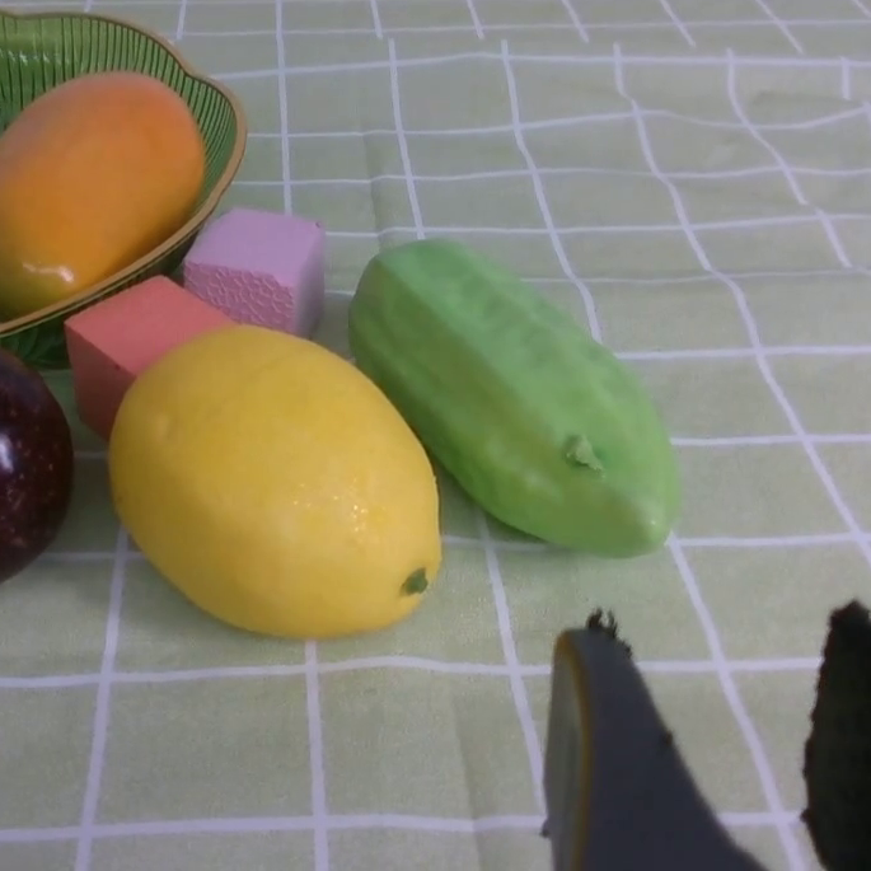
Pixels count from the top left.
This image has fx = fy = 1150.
Query: Width across the yellow toy lemon, please. Use inches.
Result: approx. 2.7 in
Query: How far back from the lens is the yellow toy lemon (inches)?
Result: approx. 10.1 in
